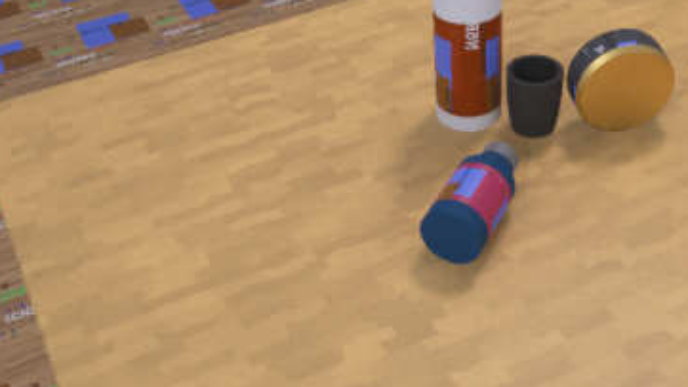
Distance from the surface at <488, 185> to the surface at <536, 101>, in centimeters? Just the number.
11.9
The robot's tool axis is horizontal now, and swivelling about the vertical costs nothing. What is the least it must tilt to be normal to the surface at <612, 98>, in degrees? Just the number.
0
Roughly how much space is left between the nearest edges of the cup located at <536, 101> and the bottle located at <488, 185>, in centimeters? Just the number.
5.7
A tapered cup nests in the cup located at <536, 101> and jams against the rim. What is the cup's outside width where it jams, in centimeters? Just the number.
3.9
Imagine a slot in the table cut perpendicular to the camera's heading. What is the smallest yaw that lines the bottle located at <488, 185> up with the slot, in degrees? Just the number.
62
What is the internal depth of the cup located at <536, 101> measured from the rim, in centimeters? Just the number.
5.1
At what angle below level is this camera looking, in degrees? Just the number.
40
